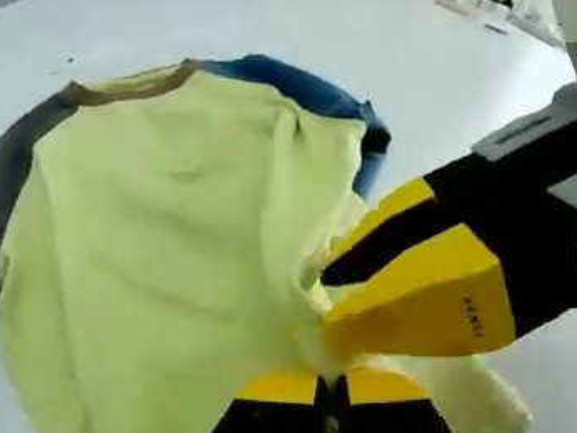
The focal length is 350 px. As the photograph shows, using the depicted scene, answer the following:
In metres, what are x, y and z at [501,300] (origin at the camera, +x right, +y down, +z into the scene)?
(0.048, 0.020, 0.069)

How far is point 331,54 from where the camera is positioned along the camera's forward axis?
42.0 cm

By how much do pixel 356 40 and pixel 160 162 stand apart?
387 millimetres

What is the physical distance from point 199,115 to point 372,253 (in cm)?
20.6

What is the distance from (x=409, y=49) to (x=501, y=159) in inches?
19.35

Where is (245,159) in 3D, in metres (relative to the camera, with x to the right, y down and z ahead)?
(-0.030, -0.039, 0.241)

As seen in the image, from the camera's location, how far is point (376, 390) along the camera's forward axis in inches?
3.52

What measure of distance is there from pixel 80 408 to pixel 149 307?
6.2 cm

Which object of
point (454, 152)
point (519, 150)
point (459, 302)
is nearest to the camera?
point (459, 302)

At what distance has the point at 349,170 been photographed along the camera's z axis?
0.224m

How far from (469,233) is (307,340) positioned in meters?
0.075

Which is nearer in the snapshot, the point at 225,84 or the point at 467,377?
the point at 467,377

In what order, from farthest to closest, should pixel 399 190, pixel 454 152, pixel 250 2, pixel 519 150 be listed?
pixel 250 2, pixel 454 152, pixel 399 190, pixel 519 150

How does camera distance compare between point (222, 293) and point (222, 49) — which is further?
point (222, 49)

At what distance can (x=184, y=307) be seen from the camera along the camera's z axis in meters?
0.162

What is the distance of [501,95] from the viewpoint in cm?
45.1

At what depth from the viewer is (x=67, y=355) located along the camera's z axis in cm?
13.4

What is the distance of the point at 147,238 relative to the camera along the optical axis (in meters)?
0.186

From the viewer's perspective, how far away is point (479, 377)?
14.8cm

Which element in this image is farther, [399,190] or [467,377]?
[467,377]

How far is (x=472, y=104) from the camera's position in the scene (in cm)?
39.6

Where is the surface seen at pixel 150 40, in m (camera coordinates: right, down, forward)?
(-0.180, -0.217, 0.384)

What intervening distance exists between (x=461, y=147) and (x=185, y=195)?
0.839ft
